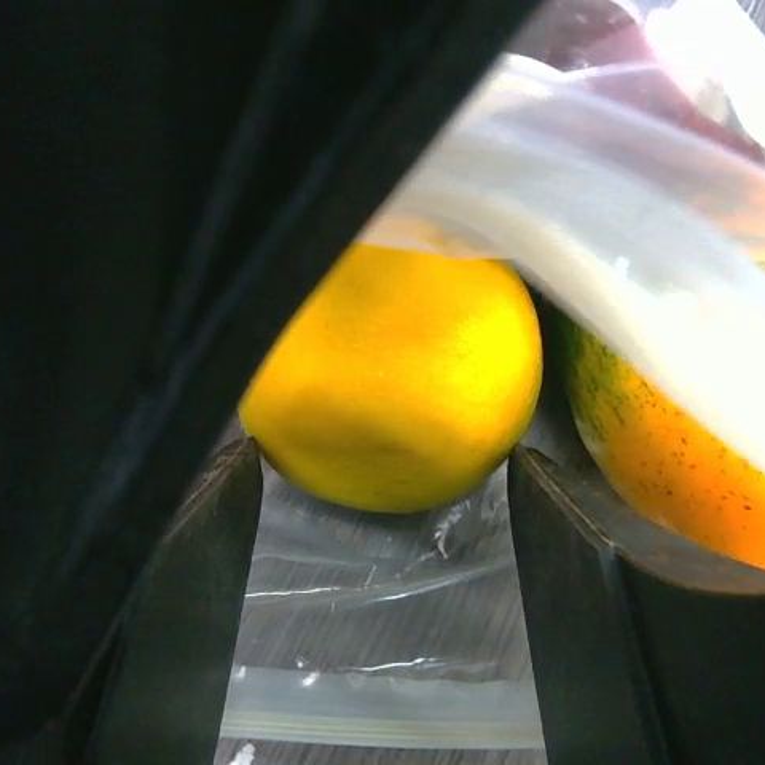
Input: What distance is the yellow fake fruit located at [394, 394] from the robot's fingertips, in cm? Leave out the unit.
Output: 2.6
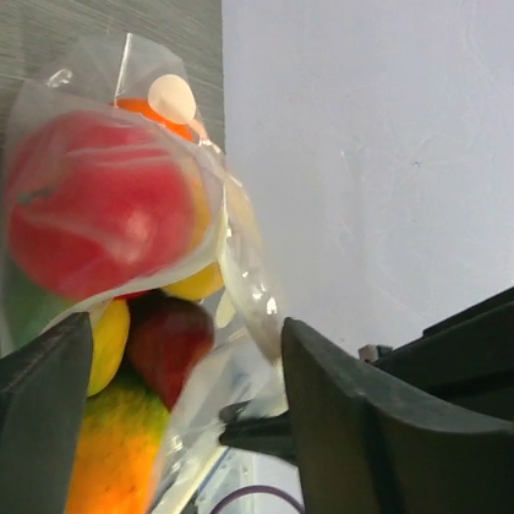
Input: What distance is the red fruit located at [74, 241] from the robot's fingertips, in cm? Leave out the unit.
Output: 5.8
